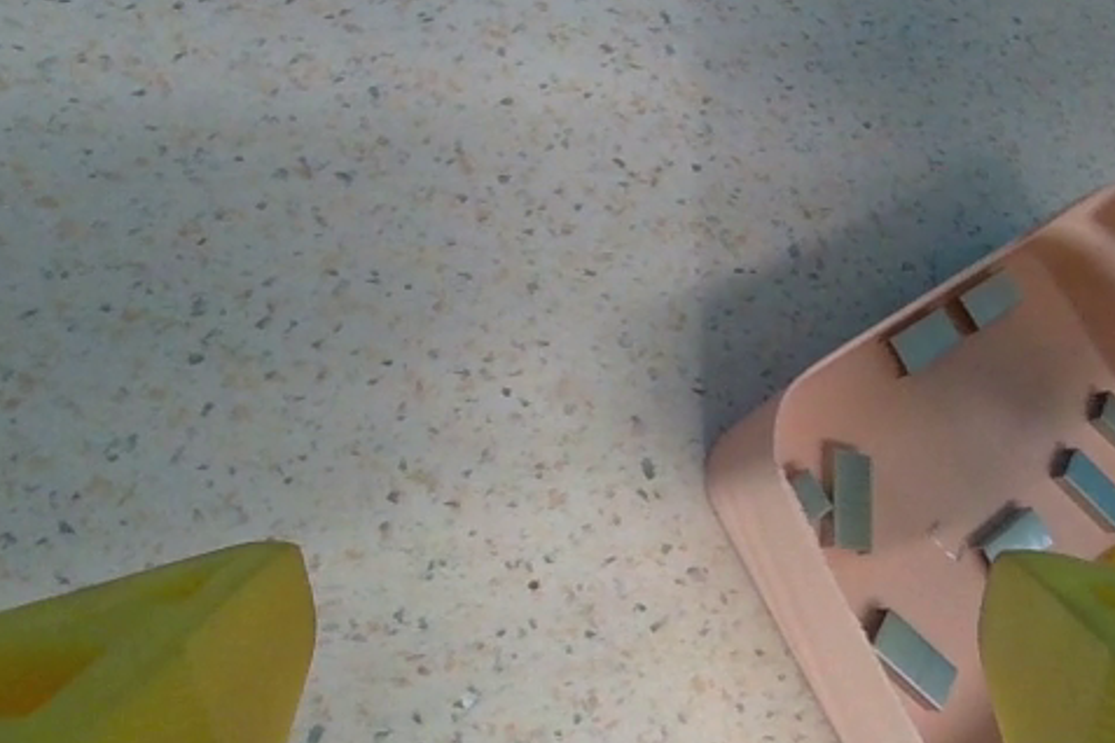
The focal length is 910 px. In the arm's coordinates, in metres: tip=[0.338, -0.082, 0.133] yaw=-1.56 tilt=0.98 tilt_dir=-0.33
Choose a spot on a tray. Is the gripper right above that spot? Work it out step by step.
Tray: pixel (760, 510)
Where the gripper would land: (394, 634)
Offset right in the image ≈ 0.074 m
Offset up in the image ≈ 0.028 m
Image right, in the arm's axes = (cos(yaw), sin(yaw)) = (cos(-1.56), sin(-1.56)) = (0.011, -1.000)
Image up, in the arm's axes = (-sin(yaw), cos(yaw)) = (1.000, 0.011)
Move = offset right · image right + offset up · image up = 0.074 · (0.011, -1.000) + 0.028 · (1.000, 0.011) = (0.029, -0.074) m
Goal = tip + move = (0.338, -0.082) + (0.029, -0.074) = (0.367, -0.156) m
Distance to move = √(0.029² + (-0.074)²) = 0.079 m
Lined up (within 0.02 m)? 0.079 ≥ 0.02, so no
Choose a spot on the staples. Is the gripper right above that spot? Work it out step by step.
Staples: pixel (915, 657)
Where the gripper would land: (394, 634)
Offset right in the image ≈ 0.137 m
Offset up in the image ≈ -0.002 m
Image right, in the arm's axes = (cos(yaw), sin(yaw)) = (cos(-1.56), sin(-1.56)) = (0.011, -1.000)
Image up, in the arm's axes = (-sin(yaw), cos(yaw)) = (1.000, 0.011)
Move = offset right · image right + offset up · image up = 0.137 · (0.011, -1.000) + (-0.002) · (1.000, 0.011) = (0.000, -0.137) m
Goal = tip + move = (0.338, -0.082) + (0.000, -0.137) = (0.338, -0.219) m
Distance to move = √(0.000² + (-0.137)²) = 0.137 m
Lined up (within 0.02 m)? 0.137 ≥ 0.02, so no
